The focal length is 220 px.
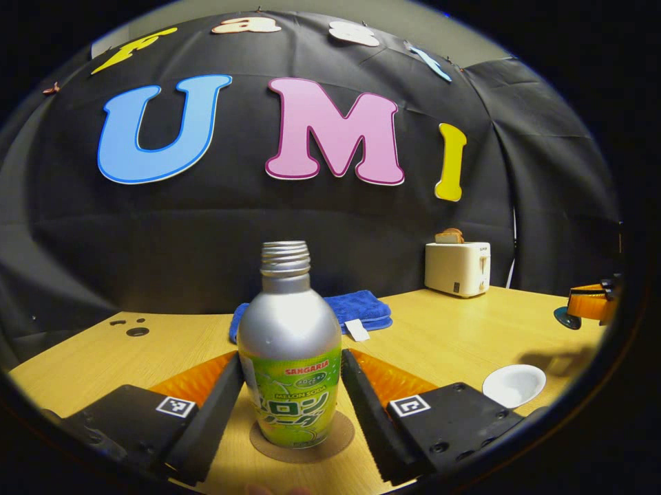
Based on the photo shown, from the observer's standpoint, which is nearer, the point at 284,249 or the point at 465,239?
the point at 284,249

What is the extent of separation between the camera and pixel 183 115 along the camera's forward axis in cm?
29.5

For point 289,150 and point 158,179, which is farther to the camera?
point 289,150

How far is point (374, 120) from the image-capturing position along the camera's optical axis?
472 mm

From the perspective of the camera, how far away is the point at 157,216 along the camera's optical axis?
1.094 ft

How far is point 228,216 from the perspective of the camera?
39.9cm

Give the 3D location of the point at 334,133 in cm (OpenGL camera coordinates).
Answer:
(1.9, 28.9, -43.5)

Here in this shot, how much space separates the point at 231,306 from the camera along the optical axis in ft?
1.495

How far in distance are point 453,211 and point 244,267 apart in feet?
2.187

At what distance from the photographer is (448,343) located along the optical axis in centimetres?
30.7

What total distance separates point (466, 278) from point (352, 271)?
339 mm

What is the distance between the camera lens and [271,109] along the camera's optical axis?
14.75 inches

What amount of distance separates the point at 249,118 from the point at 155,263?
0.403 m

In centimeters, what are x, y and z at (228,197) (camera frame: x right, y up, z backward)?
(-19.6, 11.3, -38.6)

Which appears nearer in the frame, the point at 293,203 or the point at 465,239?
the point at 293,203

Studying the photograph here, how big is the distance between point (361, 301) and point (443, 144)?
63.3 cm

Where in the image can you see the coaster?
(303,454)

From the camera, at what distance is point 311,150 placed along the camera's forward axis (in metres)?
0.426

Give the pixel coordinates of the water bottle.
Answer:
(290, 357)
